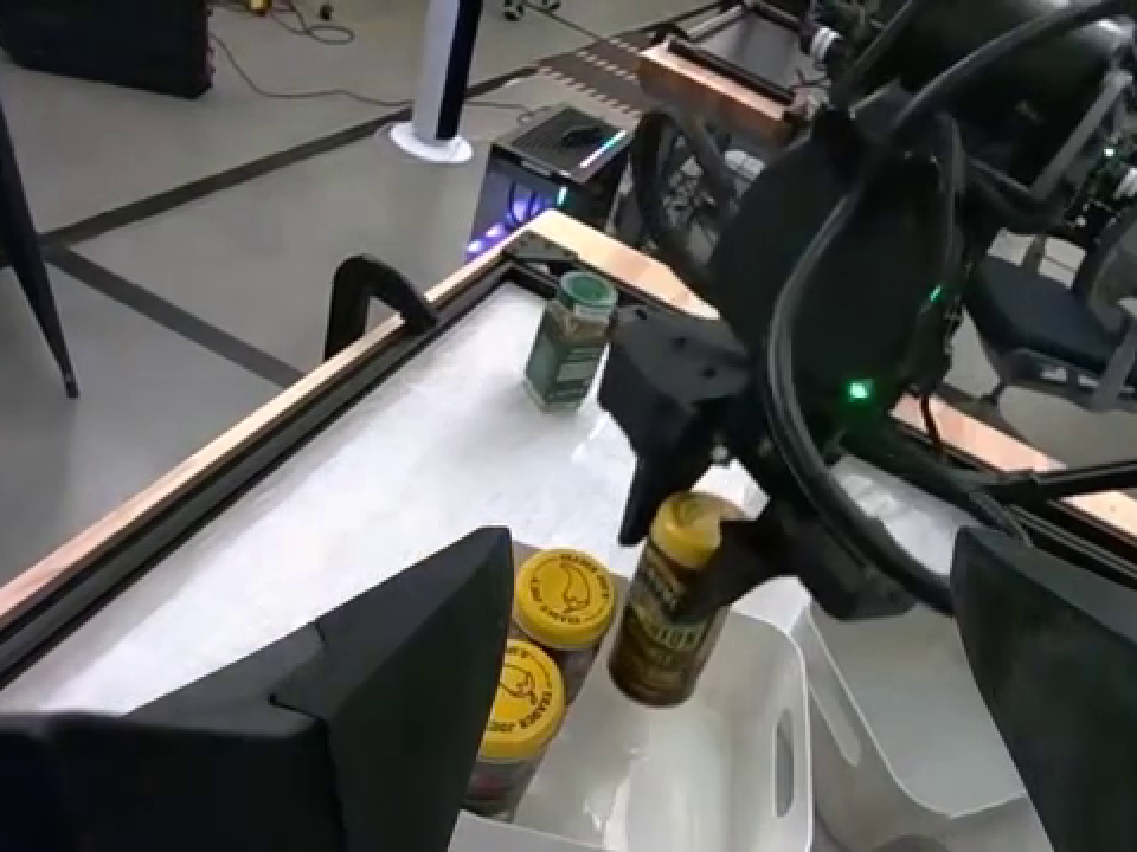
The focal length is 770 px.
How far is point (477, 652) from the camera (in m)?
0.09
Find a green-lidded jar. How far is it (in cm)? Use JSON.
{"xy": [572, 339], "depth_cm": 58.8}
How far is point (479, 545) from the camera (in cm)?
9.6
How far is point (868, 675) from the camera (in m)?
0.53
